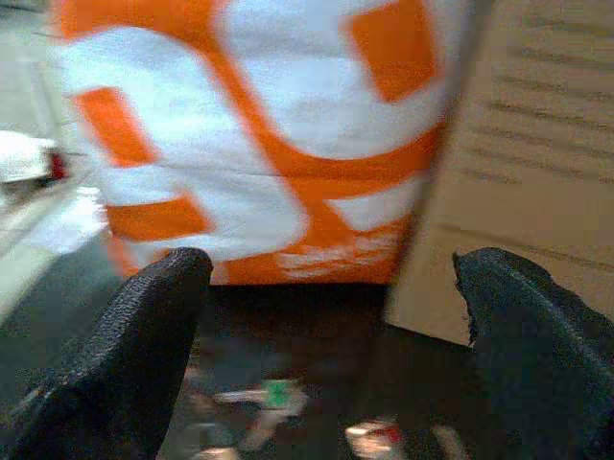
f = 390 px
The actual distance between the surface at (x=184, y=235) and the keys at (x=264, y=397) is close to 14 cm.
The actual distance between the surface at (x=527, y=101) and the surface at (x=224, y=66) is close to 18 cm.
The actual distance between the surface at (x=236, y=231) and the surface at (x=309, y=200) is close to 7 cm.
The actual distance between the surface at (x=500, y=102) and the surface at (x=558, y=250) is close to 12 cm.
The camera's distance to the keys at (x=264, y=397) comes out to 30 cm.
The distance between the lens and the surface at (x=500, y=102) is 23 cm.
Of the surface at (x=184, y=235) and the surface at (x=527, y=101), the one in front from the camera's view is the surface at (x=527, y=101).
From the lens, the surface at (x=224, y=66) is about 25 cm away.
